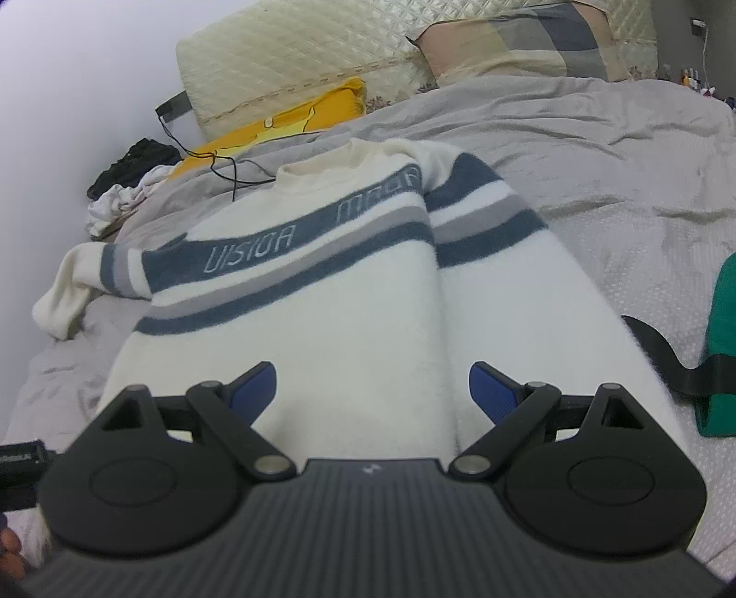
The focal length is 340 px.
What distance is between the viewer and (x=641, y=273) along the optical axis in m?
0.22

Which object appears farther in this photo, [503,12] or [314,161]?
[503,12]

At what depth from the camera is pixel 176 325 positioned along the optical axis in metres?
0.34

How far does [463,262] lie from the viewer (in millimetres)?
284

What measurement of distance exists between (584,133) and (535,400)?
1.897ft

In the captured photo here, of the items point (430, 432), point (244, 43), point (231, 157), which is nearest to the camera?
point (430, 432)

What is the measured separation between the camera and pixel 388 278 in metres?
0.27

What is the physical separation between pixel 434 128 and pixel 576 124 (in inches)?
10.71

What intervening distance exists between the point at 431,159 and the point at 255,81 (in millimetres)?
849

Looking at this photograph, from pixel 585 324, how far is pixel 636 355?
0.04 m

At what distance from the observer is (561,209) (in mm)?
309

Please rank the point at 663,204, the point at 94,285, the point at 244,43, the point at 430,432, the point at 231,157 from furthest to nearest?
the point at 244,43 → the point at 231,157 → the point at 94,285 → the point at 663,204 → the point at 430,432

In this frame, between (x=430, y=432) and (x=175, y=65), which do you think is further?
(x=175, y=65)

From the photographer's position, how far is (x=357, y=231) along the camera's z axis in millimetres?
332

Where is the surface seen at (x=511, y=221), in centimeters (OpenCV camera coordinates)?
(12.7, -6.1, 29.7)

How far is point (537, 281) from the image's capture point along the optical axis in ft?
0.79

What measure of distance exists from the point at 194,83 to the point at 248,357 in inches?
44.75

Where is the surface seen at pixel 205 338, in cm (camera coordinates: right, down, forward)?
(-17.2, 5.3, 31.2)

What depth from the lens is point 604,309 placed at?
0.20 metres

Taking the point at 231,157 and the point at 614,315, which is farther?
the point at 231,157

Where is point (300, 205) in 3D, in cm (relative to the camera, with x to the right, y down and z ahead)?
(-11.0, -11.9, 48.3)

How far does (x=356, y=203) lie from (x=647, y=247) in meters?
0.32

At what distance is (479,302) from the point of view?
0.811 ft
